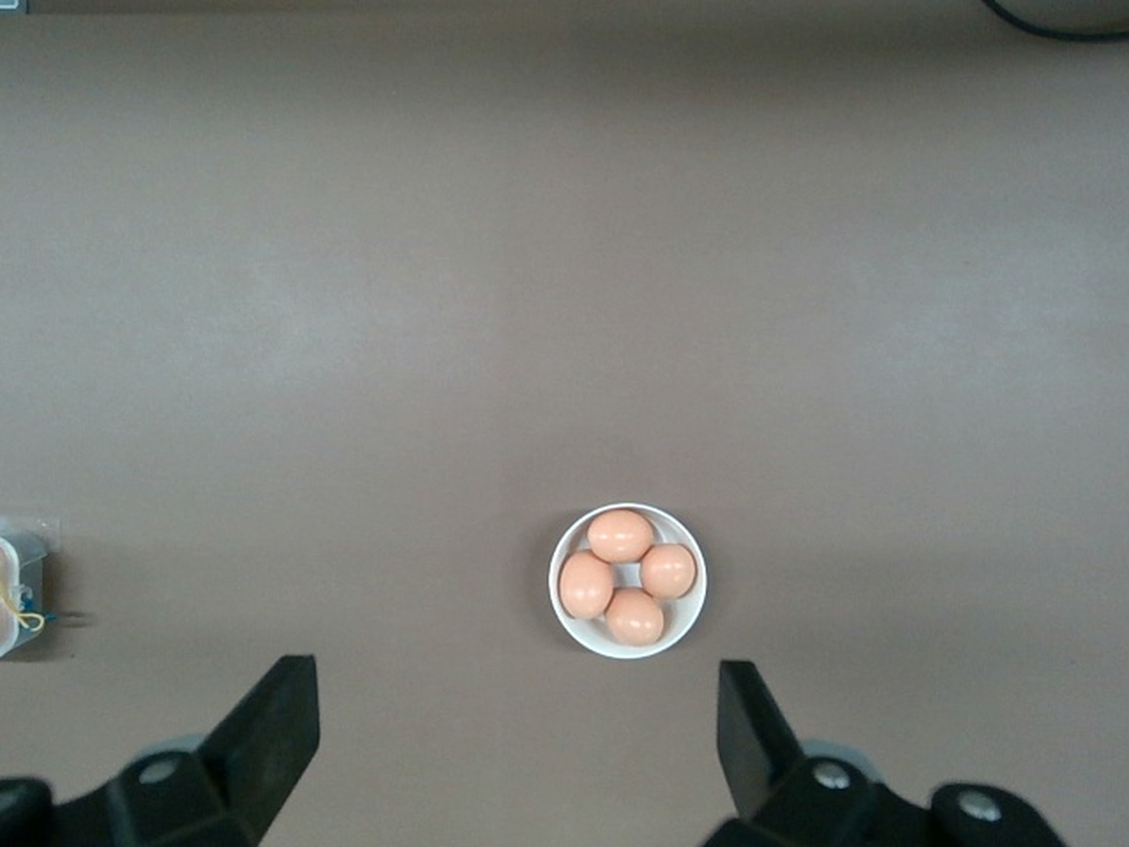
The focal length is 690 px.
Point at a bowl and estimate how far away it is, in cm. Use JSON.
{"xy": [683, 609], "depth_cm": 52.9}
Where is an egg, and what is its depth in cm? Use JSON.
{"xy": [621, 533], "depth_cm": 52.0}
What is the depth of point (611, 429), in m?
0.565
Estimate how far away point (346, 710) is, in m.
0.576
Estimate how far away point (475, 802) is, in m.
0.576
